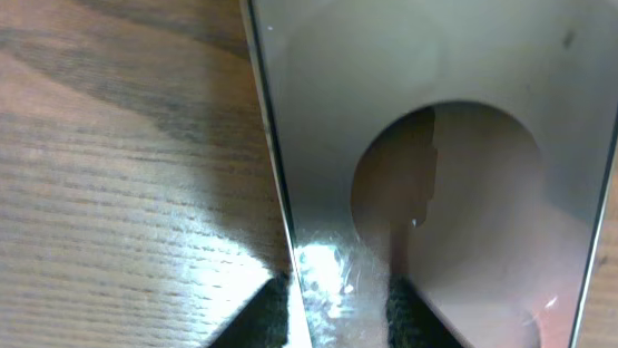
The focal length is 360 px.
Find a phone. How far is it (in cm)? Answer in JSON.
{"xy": [443, 75], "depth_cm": 7.4}
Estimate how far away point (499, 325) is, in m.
0.104
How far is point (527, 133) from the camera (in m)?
0.080
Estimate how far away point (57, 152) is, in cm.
8.3
